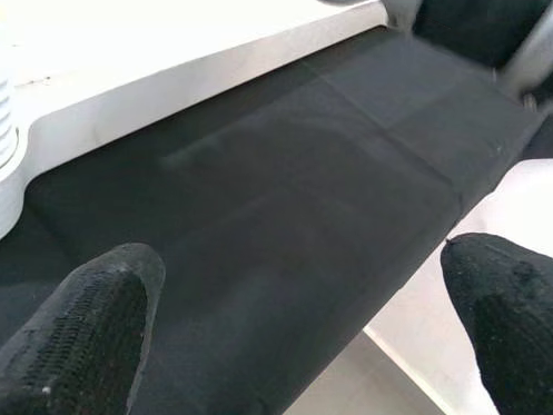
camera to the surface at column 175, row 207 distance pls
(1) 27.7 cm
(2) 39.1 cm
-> 1
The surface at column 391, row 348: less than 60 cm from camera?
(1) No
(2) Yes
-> 1
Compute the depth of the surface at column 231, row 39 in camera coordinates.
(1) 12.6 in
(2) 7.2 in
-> 1
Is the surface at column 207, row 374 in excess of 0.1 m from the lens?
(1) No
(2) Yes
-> 2
